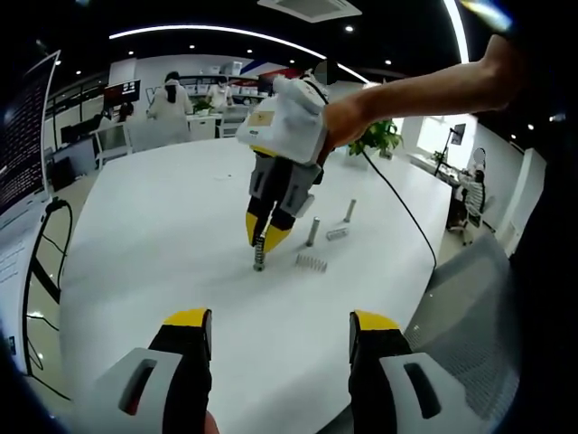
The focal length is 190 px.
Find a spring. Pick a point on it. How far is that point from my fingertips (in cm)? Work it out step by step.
Where the fingertips would meet: pixel (289, 315), depth ≈ 11.6 cm
Spring: pixel (303, 261), depth ≈ 31.6 cm
Ahead = object depth − fingertip depth = 31.6 − 11.6 = 20.0 cm
Right of the fingertips ≈ 3.0 cm
Down from the fingertips ≈ 0.2 cm
Distance = √(ahead² + right² + down²) = √(20.0² + 3.0² + 0.2²) = 20.2 cm
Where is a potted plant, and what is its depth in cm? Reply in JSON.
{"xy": [382, 136], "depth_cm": 73.4}
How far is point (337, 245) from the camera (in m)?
0.36
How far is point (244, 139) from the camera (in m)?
0.16
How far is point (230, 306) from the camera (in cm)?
22.9
